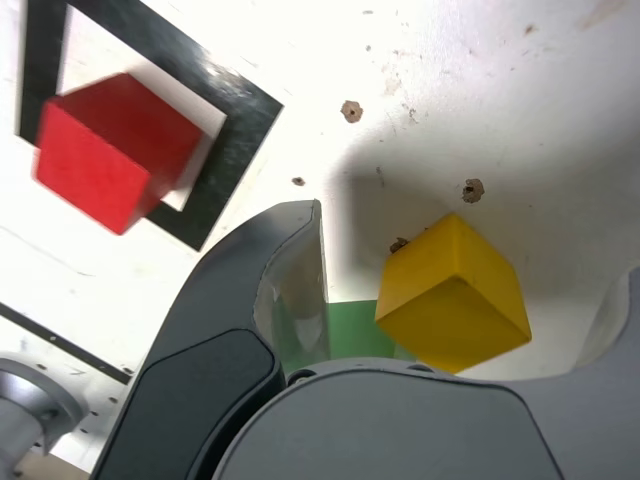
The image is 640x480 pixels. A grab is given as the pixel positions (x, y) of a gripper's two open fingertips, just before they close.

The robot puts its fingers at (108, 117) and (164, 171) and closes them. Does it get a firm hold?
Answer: No

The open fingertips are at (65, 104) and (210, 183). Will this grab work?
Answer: Yes

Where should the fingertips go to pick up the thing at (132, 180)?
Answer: [[58, 74], [206, 207]]

